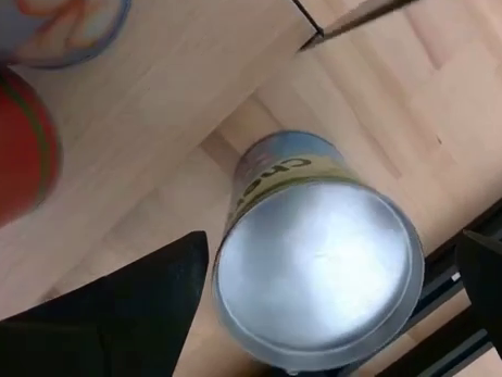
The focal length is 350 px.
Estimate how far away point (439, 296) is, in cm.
21.7
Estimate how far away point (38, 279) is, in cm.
15.2
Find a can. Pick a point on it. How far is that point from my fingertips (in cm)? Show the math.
Where the fingertips would meet: at (338, 243), depth ≈ 10.9 cm
Can: at (319, 262), depth ≈ 11.0 cm
Forward = object depth − fingertip depth = 11.0 − 10.9 = 0.1 cm
Right of the fingertips ≈ -0.6 cm
Down from the fingertips ≈ 0.6 cm
Total distance = √(forward² + right² + down²) = √(0.1² + (-0.6)² + 0.6²) = 0.9 cm
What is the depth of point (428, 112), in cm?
20.1
